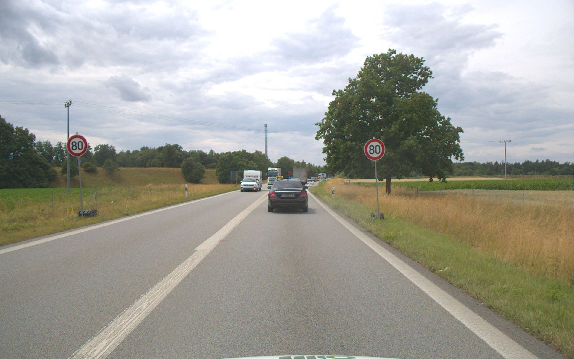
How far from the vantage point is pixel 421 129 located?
37.7 m

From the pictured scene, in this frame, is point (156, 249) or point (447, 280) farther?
point (156, 249)

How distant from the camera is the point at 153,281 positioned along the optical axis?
708 cm

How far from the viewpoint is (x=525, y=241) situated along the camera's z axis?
32.8ft

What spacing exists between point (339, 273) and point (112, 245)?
5728 millimetres

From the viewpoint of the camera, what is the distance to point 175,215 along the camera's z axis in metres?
19.2

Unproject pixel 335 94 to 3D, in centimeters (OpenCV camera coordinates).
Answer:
(374, -665, 4119)

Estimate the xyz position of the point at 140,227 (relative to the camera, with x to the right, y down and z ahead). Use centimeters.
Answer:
(-464, 149, 1484)

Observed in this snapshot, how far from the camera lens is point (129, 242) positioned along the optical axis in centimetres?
1141

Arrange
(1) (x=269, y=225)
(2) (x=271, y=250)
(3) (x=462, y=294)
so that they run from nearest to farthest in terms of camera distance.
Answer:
(3) (x=462, y=294), (2) (x=271, y=250), (1) (x=269, y=225)

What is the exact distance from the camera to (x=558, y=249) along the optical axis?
30.6 feet

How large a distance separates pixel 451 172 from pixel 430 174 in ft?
9.13

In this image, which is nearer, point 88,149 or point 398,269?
point 398,269

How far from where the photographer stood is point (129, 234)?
12786 mm

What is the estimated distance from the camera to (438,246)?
10.8m

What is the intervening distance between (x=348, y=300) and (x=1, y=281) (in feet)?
16.6

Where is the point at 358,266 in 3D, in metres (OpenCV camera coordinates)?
(1.17, 1.50, 8.48)

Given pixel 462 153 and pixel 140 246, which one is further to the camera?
pixel 462 153

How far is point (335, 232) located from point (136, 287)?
806cm

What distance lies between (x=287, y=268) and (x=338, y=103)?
113 ft

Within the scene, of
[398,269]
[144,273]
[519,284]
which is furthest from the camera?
[398,269]

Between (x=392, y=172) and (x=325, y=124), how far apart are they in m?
6.91

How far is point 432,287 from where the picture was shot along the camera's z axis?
6.84 metres
